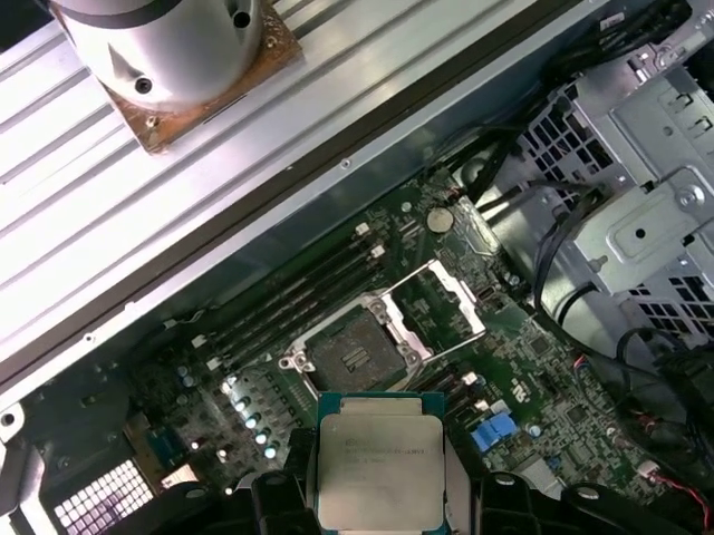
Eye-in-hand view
(1) Which object, the point at (687, 380) or the board at pixel (559, 411), has more distance to the camera?
Solution: The board at pixel (559, 411).
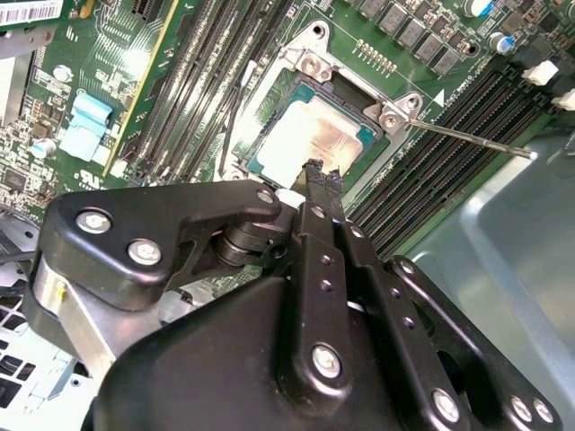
(2) Which object, the cpu at pixel (305, 142) or the point at (512, 359), has more distance to the camera?
Solution: The cpu at pixel (305, 142).
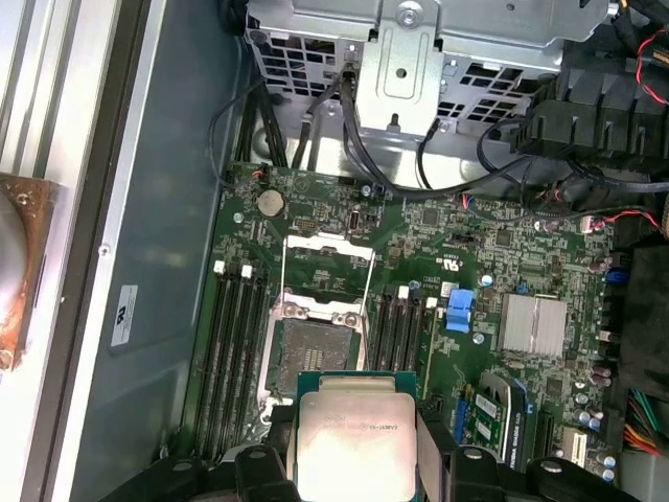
(3) Which object, the point at (77, 428) or the point at (385, 187), has more distance to the camera?
Solution: The point at (385, 187).
